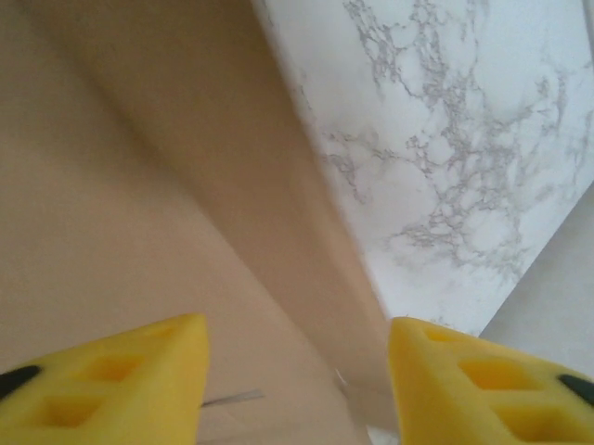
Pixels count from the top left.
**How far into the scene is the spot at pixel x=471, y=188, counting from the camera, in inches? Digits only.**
14.6

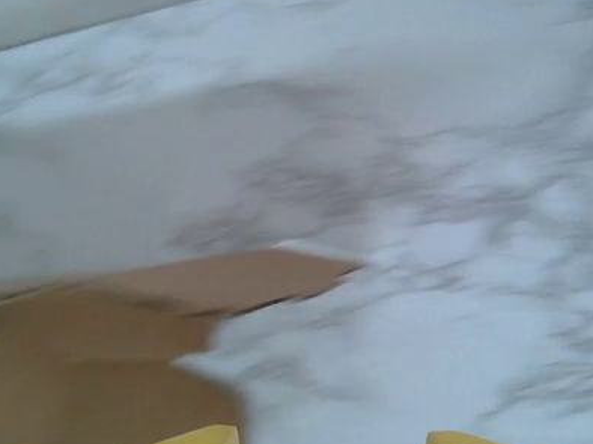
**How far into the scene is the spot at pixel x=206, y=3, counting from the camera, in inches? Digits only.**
15.7

